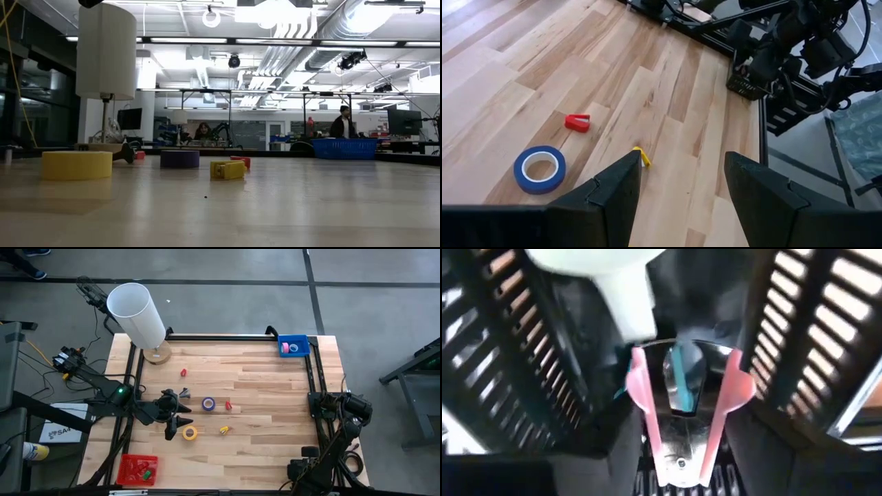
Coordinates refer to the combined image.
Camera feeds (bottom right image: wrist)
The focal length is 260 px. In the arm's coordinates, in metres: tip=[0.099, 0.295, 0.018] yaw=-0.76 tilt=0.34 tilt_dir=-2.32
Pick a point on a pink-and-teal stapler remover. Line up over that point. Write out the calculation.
Pink-and-teal stapler remover: at (682, 406)
Spot straight below the gripper: (686, 394)
Gap right in the image ≈ -0.003 m
Gap up in the image ≈ 0.009 m, ignoring height (the point only appears below the landing spot because of the viewpoint)
Image right, in the arm's axes = (cos(yaw), sin(yaw)) = (cos(-0.76), sin(-0.76)) = (0.725, -0.689)
Image up, in the arm's axes = (-sin(yaw), cos(yaw)) = (0.689, 0.725)
Move = gap right × image right + gap up × image up = -0.003 × (0.725, -0.689) + 0.009 × (0.689, 0.725) = (0.004, 0.009) m
New position = tip + move = (0.099, 0.295) + (0.004, 0.009) = (0.103, 0.304) m
Length of the move = √(0.004² + 0.009²) = 0.010 m
Lined up to begin with (within 0.02 m)? 0.010 < 0.02, so yes
